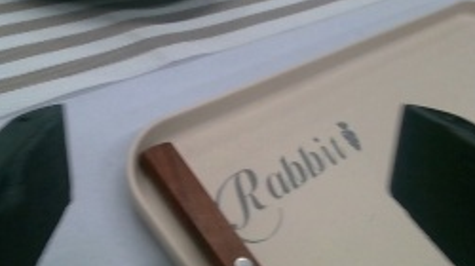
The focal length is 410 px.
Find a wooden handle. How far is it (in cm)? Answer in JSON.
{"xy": [206, 225], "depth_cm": 15.5}
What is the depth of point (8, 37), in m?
0.230
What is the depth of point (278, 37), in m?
0.285
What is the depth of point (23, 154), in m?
0.076
